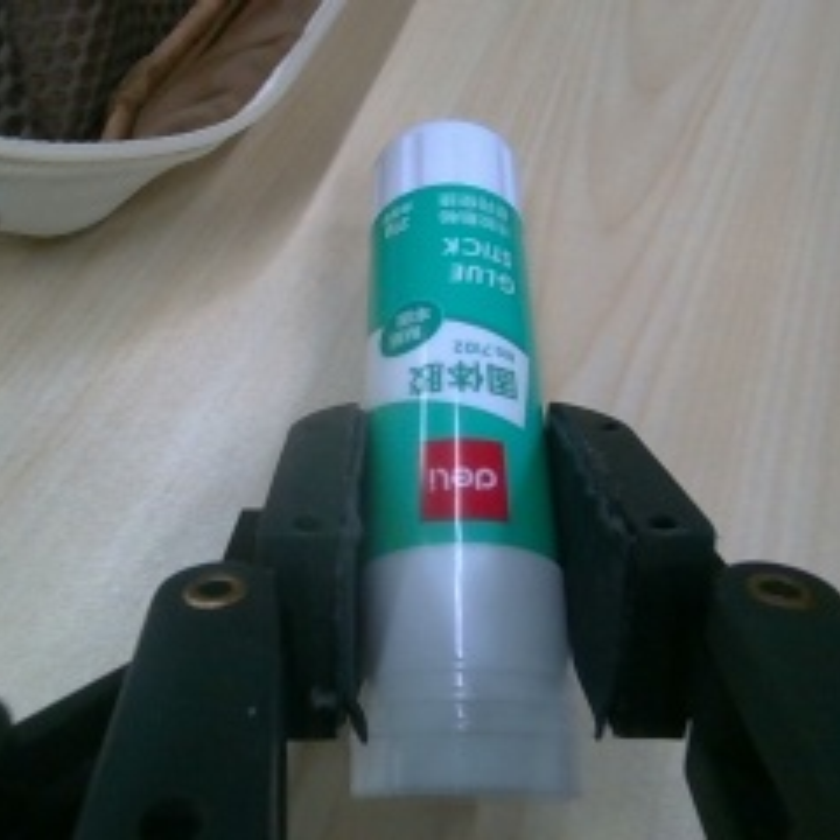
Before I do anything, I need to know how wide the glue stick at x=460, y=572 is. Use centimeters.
2.1cm
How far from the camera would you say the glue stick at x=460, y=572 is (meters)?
0.082m
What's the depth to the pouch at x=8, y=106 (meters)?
0.118m
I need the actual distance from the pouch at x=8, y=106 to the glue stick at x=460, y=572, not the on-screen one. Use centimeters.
10.0cm
